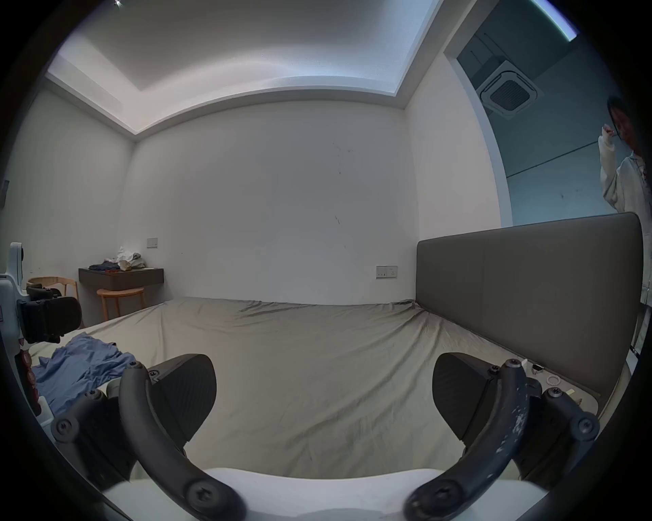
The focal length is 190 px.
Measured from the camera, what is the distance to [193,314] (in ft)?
3.334

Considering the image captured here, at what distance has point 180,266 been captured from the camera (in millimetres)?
1441

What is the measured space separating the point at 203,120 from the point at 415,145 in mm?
2176

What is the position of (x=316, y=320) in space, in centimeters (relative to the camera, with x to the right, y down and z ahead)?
(-5.8, 35.0, 110.8)

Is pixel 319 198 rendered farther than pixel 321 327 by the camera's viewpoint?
Yes

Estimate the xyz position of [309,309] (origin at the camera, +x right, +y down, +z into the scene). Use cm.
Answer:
(-12.0, 34.2, 133.4)

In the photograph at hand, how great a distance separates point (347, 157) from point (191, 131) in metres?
1.727

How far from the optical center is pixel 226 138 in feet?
4.742

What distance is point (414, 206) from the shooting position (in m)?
1.491

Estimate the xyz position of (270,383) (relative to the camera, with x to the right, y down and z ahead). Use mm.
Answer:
(-168, 368, 490)

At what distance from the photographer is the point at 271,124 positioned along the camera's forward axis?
1.459 metres

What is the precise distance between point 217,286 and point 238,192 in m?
0.808

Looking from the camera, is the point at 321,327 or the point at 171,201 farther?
the point at 171,201

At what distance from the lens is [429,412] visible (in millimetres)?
338

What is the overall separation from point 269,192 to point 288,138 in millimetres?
544

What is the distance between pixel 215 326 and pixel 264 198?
1040mm

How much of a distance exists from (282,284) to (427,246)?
113.3cm

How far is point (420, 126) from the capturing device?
1266 mm

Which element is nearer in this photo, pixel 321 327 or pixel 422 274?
pixel 321 327

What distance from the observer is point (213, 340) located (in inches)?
28.61

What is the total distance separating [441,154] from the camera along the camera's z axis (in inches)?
42.09
